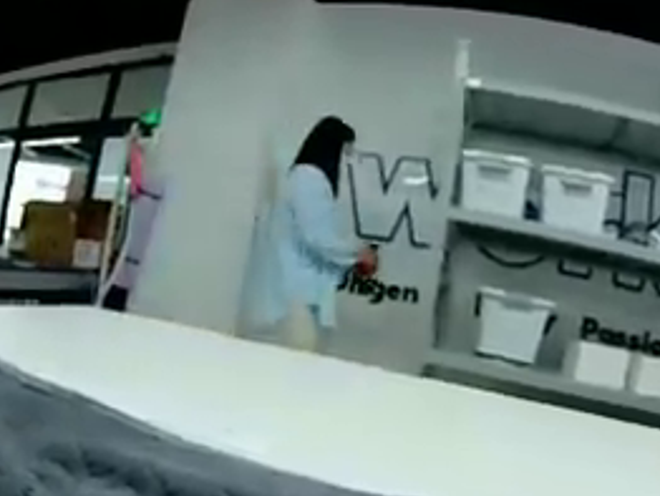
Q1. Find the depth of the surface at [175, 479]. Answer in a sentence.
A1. The surface at [175, 479] sits 0.27m from the camera.

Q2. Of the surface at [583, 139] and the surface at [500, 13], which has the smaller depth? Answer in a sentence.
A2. Out of the surface at [583, 139] and the surface at [500, 13], closest to the camera is the surface at [583, 139].

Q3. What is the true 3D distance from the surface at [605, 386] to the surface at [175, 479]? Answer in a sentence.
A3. The 3D distance between the surface at [605, 386] and the surface at [175, 479] comes to 1.99m.

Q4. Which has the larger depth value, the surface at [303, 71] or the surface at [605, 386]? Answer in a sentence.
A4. As for the surface at [303, 71] and the surface at [605, 386], the farther away is the surface at [303, 71].

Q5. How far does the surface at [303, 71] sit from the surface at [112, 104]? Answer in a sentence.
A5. The vector from the surface at [112, 104] to the surface at [303, 71] has a length of 1.81m.

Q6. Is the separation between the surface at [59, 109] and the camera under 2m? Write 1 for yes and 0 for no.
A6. 0

